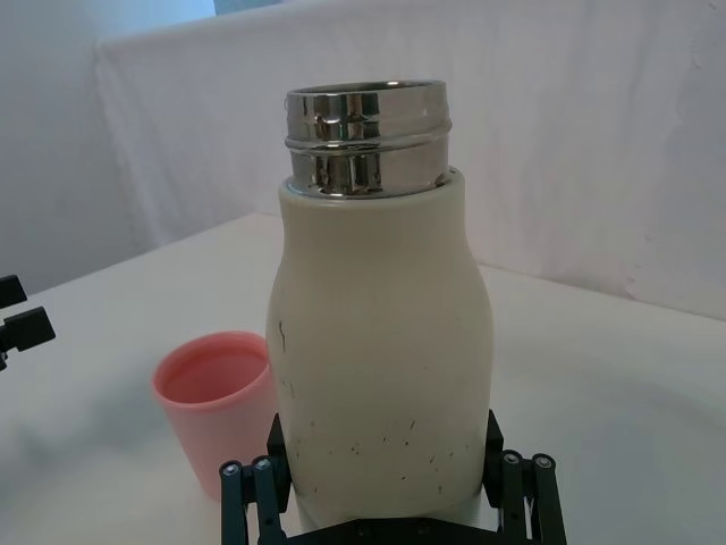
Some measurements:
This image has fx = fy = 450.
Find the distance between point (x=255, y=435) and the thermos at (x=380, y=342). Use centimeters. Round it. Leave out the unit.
16
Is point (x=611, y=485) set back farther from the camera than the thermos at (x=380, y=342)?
yes
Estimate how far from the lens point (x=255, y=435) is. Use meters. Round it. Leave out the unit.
0.24
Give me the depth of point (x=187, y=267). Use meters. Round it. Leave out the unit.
0.60
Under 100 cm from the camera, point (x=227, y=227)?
yes
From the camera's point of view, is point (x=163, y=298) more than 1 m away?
no
